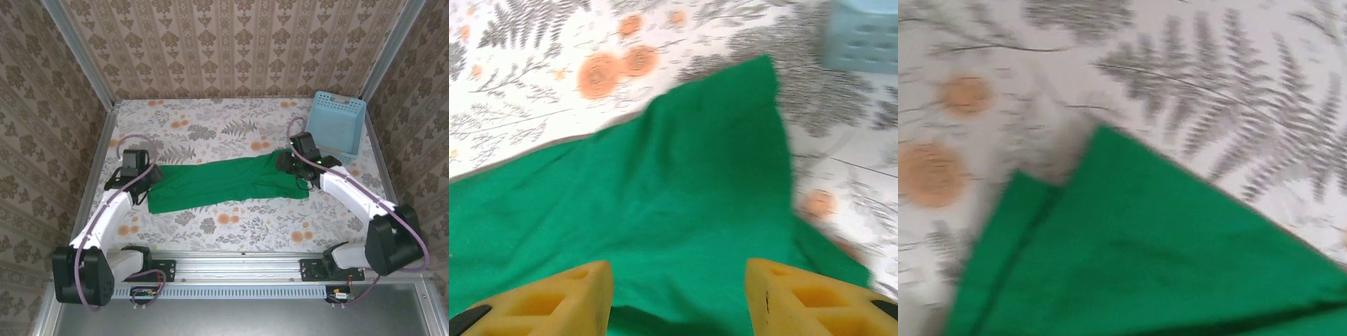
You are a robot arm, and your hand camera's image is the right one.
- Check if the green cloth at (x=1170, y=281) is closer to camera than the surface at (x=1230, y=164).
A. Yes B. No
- A
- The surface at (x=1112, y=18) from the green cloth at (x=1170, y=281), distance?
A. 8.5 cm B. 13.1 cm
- B
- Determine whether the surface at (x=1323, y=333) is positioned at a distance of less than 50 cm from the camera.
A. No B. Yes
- B
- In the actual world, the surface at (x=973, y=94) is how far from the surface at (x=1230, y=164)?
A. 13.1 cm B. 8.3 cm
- A
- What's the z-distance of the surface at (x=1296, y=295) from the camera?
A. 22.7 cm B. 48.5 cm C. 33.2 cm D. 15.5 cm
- A
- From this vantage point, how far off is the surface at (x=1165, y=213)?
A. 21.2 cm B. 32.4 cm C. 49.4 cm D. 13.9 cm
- A
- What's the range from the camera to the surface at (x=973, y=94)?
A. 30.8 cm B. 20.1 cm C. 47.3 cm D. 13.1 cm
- B
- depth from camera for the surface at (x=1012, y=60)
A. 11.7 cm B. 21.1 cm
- B
